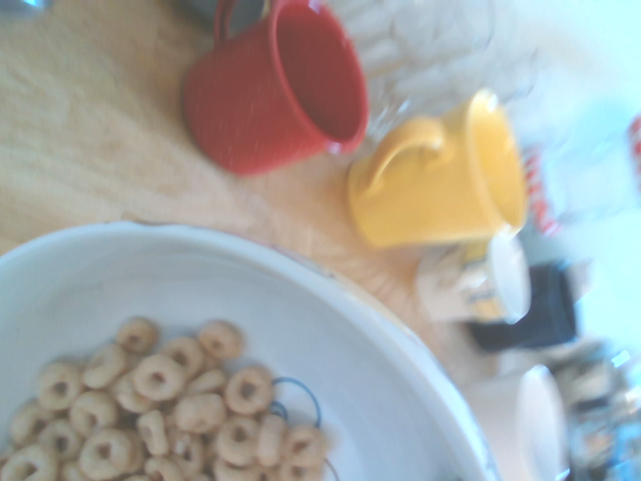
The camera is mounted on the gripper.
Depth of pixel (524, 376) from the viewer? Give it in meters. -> 0.547 m.
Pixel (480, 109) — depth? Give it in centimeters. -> 48.6 cm.
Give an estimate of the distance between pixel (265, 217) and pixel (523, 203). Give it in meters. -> 0.250 m.
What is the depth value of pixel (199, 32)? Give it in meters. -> 0.402 m.
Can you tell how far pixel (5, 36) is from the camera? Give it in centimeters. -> 28.4 cm.
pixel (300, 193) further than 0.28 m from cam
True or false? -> True.
